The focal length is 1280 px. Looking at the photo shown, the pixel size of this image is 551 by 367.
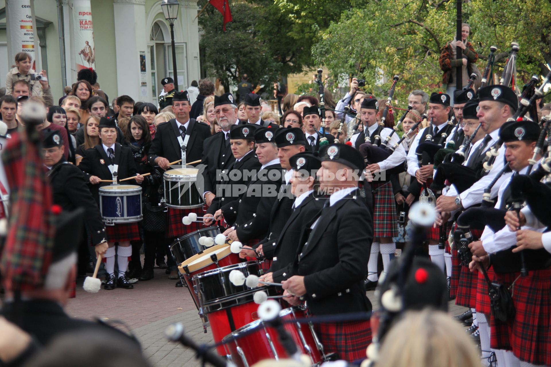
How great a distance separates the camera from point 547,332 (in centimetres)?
739

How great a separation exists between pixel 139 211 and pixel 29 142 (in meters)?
11.0

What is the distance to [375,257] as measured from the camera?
14.2 meters

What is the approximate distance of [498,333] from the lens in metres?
7.98

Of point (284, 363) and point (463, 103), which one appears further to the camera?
point (463, 103)

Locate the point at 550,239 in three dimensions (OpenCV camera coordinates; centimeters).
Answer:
(147, 30, 684)

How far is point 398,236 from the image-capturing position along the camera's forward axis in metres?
14.1

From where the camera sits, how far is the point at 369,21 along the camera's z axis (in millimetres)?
21109

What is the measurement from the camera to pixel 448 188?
10.8m

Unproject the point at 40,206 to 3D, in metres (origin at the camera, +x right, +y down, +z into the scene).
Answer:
(-0.62, 0.06, 3.38)

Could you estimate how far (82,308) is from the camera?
42.2ft

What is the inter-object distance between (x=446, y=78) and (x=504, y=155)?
27.6 ft

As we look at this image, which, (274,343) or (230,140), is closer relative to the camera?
(274,343)

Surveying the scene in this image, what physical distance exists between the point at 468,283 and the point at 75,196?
12.2 feet

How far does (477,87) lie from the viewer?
18.2m

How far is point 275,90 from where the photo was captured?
164 feet

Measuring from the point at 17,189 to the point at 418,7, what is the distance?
18307 millimetres

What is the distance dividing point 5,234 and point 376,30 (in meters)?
17.3

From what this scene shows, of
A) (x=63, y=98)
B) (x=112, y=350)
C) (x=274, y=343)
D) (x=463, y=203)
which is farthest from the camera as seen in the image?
(x=63, y=98)

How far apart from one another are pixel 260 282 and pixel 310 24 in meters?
35.4

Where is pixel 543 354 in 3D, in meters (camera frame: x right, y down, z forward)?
(1.55, 0.99, 7.39)

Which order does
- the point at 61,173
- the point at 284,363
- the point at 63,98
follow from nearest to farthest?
the point at 284,363 < the point at 61,173 < the point at 63,98

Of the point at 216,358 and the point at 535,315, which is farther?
the point at 535,315
